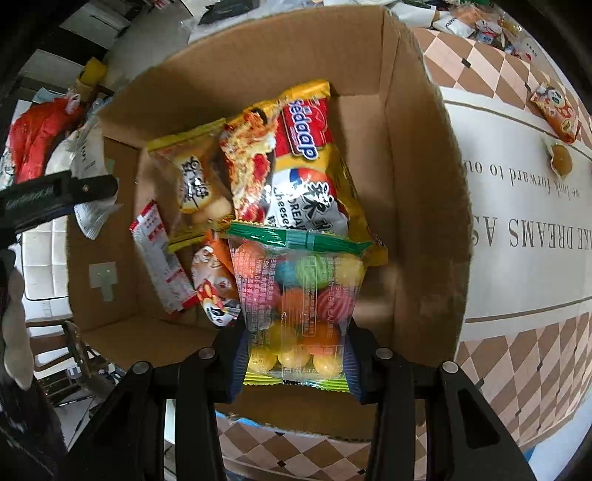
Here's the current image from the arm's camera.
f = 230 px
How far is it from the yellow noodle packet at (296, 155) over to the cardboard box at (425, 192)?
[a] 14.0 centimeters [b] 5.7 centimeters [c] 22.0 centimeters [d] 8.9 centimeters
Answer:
d
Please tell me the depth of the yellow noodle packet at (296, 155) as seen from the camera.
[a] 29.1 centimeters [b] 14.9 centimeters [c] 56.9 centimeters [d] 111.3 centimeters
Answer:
b
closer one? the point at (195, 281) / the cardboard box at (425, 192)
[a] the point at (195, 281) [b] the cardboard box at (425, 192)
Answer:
b
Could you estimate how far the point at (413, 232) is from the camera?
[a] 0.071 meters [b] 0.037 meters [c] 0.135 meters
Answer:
c
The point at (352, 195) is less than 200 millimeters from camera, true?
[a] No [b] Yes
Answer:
b
